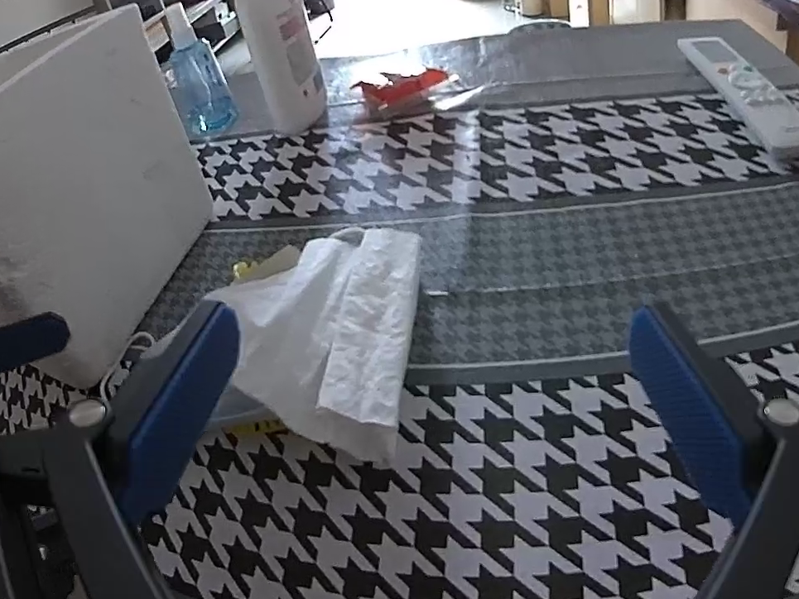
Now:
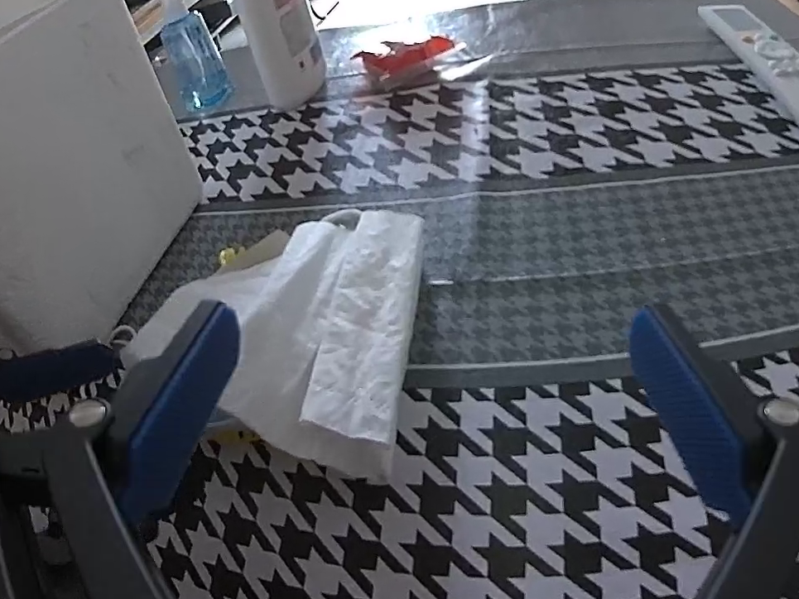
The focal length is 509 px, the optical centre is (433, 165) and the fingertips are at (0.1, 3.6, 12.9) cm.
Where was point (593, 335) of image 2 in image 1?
[572, 338]
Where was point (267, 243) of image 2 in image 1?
[279, 257]
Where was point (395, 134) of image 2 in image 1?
[393, 160]
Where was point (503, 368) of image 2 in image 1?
[494, 367]
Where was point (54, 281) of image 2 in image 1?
[79, 289]
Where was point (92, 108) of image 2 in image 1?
[116, 131]
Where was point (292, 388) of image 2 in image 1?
[308, 381]
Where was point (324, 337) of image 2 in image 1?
[336, 337]
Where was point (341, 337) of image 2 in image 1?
[350, 338]
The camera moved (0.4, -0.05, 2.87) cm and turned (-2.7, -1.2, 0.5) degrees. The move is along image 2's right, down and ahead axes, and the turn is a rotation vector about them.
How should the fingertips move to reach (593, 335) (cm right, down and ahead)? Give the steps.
In image 1: (572, 338)
Lens distortion: significant, but it mostly cancels in the depth
Without the rotation = (572, 338) rotated by (2.7, 1.2, -0.5) degrees = (583, 311)
Disparity in y = 311 - 335 = -24 px
Pixels from centre = 311 - 165 = 146 px
Depth = (focal length * move down - pixels from centre * move ahead) / disparity = (509 * (-0.05) - 146 * 2.87) / (-24) = (-25.45 - 419.02) / (-24) = -444.47 / (-24) = 18.5 cm
Right of the camera ≈ 6.3 cm
Down from the camera ≈ 6.7 cm
Offset = (right, down, depth) - fingertips = (6.3, 6.7, 18.5) - (0.1, 3.6, 12.9) = (6.2, 3.1, 5.6) cm
Between the fingers? no
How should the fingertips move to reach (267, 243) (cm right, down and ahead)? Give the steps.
In image 1: (279, 257)
Lens distortion: small
Without the rotation = (279, 257) rotated by (2.7, 1.2, -0.5) degrees = (292, 233)
Disparity in x = 292 - 267 = 25 px
Pixels from centre = 292 - 433 = -141 px
Depth = (focal length * move right - pixels from centre * move ahead) / disparity = (509 * 0.4 - (-141) * 2.87) / 25 = (203.6 - (-404.67)) / 25 = 608.27 / 25 = 24.3 cm
Right of the camera ≈ -8.3 cm
Down from the camera ≈ 3.9 cm
Offset = (right, down, depth) - fingertips = (-8.3, 3.9, 24.3) - (0.1, 3.6, 12.9) = (-8.4, 0.3, 11.4) cm
Between the fingers? no
